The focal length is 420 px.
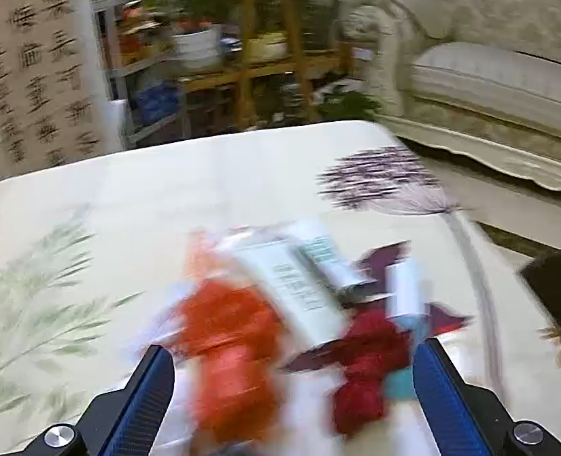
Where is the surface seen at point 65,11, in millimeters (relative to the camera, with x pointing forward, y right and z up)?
(842, -537, 543)

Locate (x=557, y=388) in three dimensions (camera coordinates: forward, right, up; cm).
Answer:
(18.0, 15.3, -8.7)

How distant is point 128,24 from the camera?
4.730 ft

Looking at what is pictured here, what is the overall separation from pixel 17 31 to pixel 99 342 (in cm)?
90.1

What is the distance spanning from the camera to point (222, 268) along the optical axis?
0.277 metres

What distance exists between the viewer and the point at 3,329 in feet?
0.800

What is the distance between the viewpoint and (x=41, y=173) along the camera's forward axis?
442 mm

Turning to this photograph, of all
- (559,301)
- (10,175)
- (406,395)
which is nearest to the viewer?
(406,395)

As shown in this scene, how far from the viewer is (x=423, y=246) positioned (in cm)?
28.9

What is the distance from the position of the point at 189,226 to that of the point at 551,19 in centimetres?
204.8

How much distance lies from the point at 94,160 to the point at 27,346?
27.1 cm

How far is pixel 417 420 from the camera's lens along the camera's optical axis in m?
0.182

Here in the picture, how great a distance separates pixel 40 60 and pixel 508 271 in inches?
41.09

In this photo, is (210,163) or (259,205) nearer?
(259,205)

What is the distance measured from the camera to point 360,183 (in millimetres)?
362

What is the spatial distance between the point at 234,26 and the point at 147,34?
32.4cm

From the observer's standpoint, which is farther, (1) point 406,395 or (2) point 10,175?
(2) point 10,175

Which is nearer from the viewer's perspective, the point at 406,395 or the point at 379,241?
the point at 406,395

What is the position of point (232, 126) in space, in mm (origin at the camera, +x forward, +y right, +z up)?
(1338, -156, 334)

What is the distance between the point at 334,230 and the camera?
0.311 m

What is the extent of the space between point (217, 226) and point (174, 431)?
190 millimetres

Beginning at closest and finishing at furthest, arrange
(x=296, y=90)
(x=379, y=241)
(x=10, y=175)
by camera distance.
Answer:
1. (x=379, y=241)
2. (x=10, y=175)
3. (x=296, y=90)

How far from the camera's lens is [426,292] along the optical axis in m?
0.251
